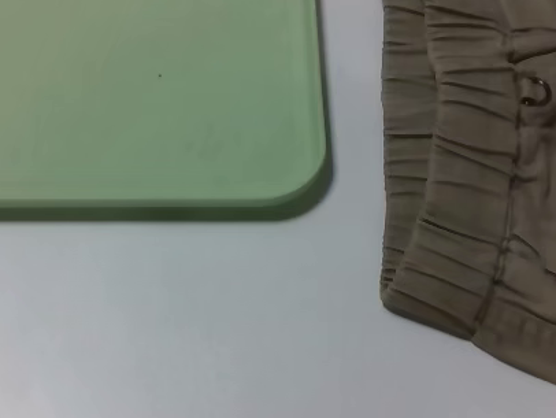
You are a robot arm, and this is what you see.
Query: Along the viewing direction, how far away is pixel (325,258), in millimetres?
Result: 369mm, roughly.
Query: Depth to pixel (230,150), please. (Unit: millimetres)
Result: 391mm, roughly.
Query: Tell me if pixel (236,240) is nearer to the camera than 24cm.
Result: no
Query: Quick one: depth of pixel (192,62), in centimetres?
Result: Its depth is about 41.7cm.
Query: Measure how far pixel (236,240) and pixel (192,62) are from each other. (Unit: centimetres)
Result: ~10.2cm
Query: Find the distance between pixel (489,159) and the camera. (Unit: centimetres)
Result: 40.2cm, roughly.
